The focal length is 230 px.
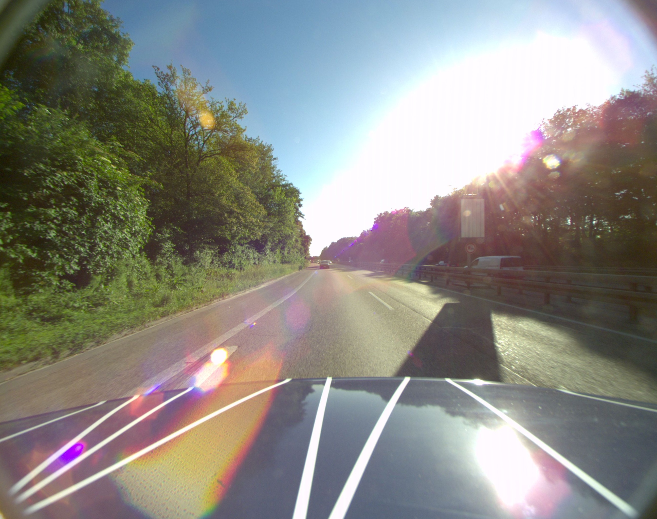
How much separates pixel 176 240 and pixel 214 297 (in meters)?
5.24

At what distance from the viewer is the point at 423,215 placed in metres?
55.2

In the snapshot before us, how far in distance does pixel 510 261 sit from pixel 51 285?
21178 mm

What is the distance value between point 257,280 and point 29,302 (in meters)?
11.3

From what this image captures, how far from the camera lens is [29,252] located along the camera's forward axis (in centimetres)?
662

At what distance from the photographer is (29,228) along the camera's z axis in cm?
627

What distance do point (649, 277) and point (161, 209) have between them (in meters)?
31.3

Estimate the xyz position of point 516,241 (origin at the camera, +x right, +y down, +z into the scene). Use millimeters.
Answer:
(22239, -2483, 27462)

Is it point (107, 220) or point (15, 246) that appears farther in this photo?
point (107, 220)

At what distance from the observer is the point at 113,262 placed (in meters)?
8.65

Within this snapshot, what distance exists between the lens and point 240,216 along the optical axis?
16532 millimetres

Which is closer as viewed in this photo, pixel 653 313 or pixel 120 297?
pixel 653 313

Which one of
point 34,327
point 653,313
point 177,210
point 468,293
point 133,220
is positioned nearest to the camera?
point 653,313

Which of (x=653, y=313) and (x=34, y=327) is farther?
(x=34, y=327)

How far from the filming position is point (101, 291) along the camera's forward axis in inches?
327

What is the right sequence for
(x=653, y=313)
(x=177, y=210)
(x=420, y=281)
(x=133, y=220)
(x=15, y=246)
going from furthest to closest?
1. (x=420, y=281)
2. (x=177, y=210)
3. (x=133, y=220)
4. (x=15, y=246)
5. (x=653, y=313)

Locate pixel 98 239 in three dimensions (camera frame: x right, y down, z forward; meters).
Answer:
(-8.04, -0.80, 8.01)

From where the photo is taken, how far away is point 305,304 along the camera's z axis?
9.01 meters

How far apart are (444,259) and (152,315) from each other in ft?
152

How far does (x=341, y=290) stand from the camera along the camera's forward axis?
1293cm

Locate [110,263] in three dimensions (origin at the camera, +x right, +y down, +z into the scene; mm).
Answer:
(-8069, 37, 8506)

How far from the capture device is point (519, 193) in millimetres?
21465

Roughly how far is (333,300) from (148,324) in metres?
6.17
